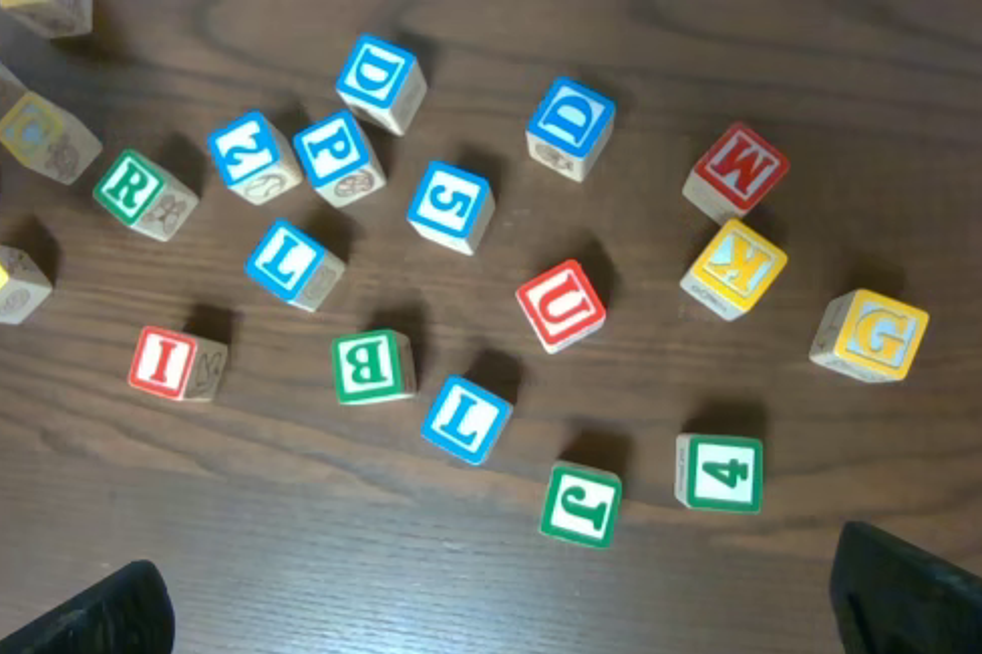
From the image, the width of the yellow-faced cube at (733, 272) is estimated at 30mm.
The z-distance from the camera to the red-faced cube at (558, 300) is 287mm.
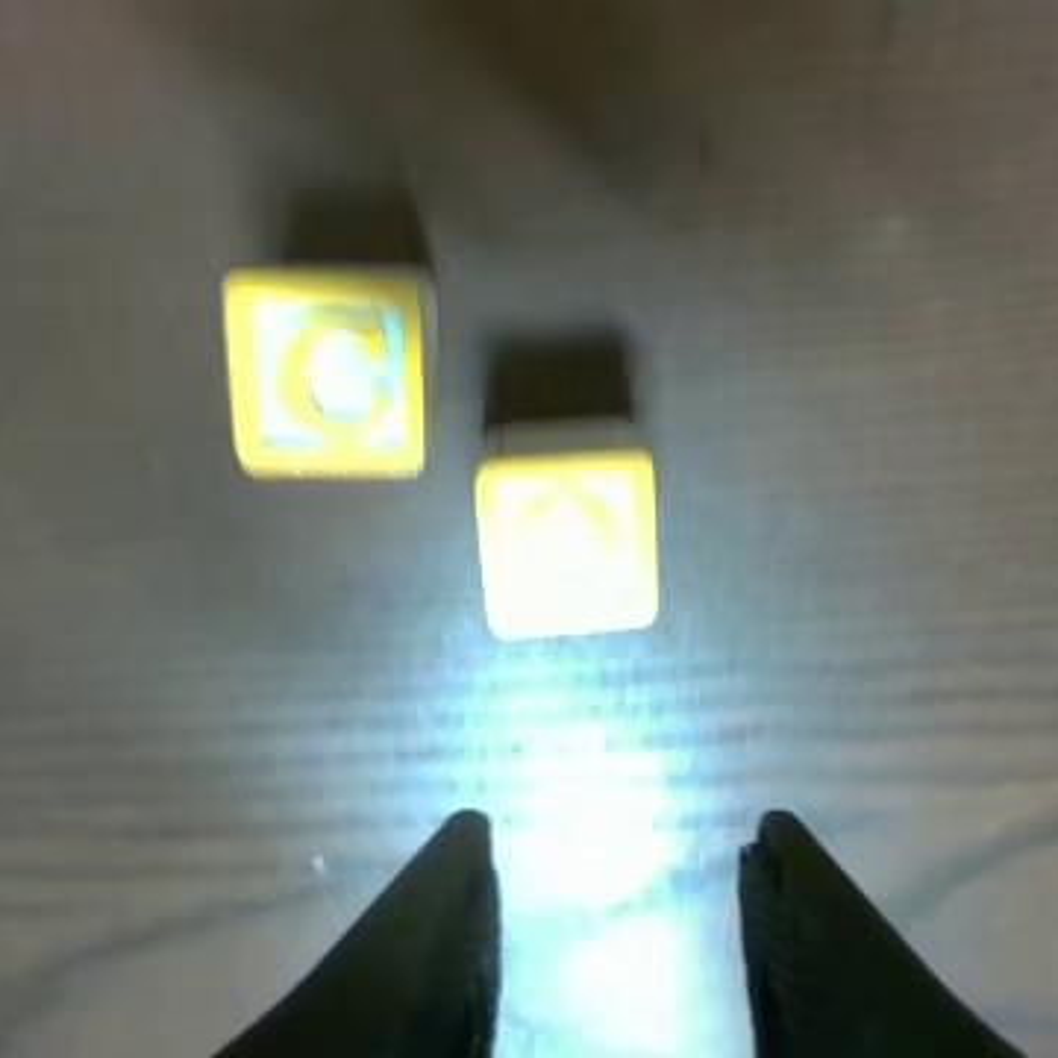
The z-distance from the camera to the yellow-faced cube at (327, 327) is 147mm.
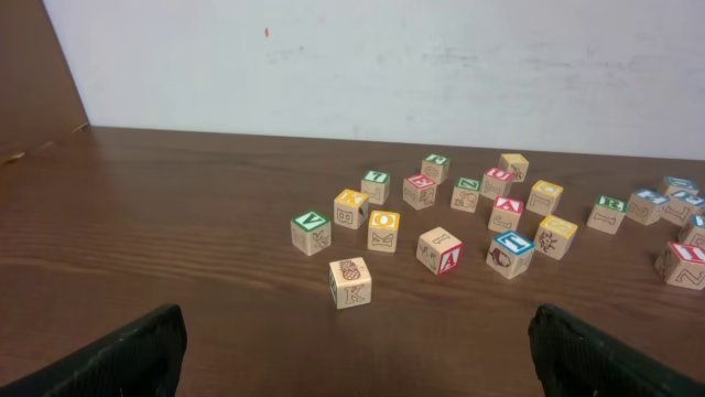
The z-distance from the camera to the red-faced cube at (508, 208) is 392mm.
